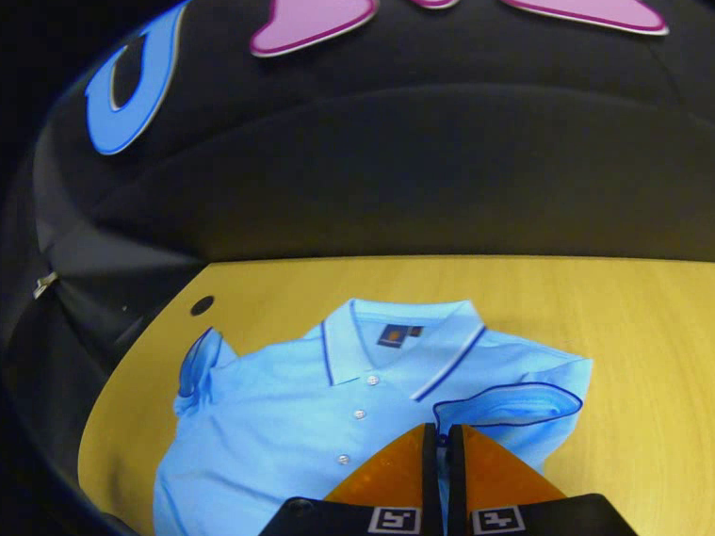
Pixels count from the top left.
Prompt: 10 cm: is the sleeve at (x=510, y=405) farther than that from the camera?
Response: yes

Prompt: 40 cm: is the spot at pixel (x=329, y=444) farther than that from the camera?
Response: no

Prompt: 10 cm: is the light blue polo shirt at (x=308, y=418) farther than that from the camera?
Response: yes

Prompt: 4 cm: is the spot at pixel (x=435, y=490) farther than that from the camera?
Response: yes

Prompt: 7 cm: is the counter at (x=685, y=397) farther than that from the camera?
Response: yes

